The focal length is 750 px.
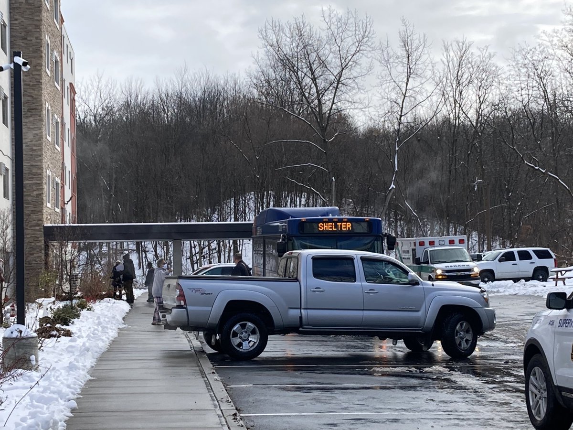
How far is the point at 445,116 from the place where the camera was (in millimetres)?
65250

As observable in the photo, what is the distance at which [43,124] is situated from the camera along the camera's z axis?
37125 mm

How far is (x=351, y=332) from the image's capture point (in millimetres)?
13797

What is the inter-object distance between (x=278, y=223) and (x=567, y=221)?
4543cm

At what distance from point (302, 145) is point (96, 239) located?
104 feet

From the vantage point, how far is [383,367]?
502 inches

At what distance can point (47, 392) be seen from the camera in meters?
8.97

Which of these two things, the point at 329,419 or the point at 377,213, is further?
the point at 377,213

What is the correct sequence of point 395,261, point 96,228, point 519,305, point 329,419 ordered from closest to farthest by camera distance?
point 329,419
point 395,261
point 519,305
point 96,228

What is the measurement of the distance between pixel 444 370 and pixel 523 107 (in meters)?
46.1

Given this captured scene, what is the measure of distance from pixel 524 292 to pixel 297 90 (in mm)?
26070

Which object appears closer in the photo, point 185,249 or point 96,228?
point 96,228

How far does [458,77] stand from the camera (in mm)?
59156

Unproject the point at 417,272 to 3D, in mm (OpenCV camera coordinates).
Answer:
(6671, 2904, 37938)

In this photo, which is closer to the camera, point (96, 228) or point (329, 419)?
point (329, 419)

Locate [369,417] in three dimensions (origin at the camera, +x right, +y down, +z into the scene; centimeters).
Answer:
(94, 229, 845)

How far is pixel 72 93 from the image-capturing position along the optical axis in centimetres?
5362

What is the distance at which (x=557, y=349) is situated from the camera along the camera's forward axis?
23.1 ft

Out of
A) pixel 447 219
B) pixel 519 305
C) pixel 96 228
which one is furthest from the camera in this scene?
pixel 447 219

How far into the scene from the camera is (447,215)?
64375 millimetres

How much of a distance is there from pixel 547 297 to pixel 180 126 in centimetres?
6942

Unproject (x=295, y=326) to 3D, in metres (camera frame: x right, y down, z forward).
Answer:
(0.16, 2.05, 13.75)

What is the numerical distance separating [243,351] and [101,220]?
64.2 m
